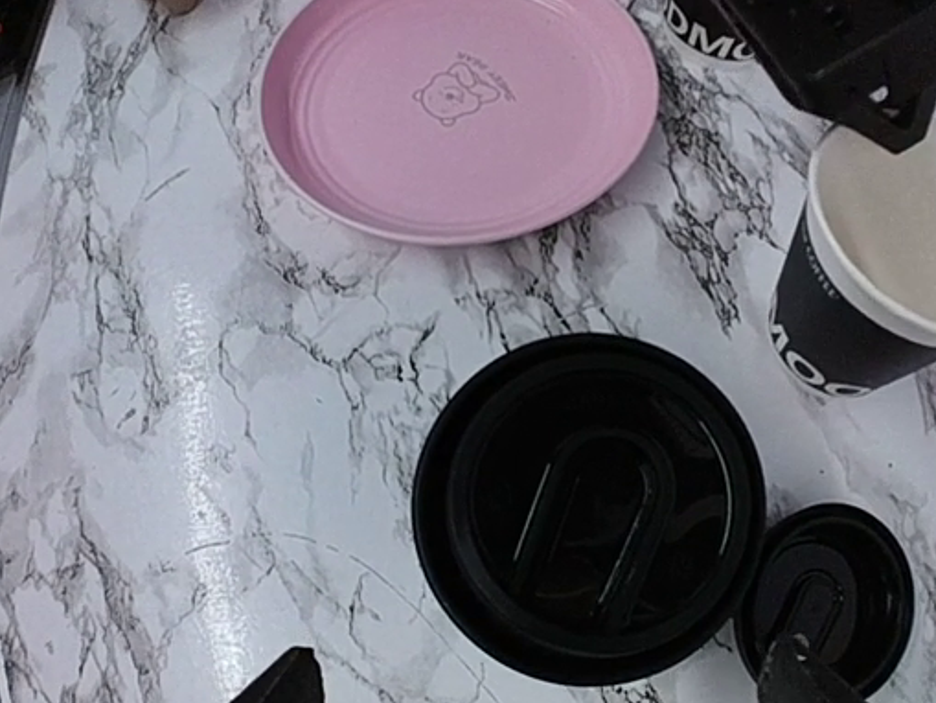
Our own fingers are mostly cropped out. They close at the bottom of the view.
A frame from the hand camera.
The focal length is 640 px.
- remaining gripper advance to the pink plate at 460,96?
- 273 millimeters.
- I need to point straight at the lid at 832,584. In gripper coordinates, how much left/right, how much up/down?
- 132 millimeters right / 111 millimeters down.
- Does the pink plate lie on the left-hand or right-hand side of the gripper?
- Left.
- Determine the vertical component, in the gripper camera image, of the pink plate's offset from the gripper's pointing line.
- 77 millimeters up.
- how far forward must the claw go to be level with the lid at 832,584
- 121 millimeters.
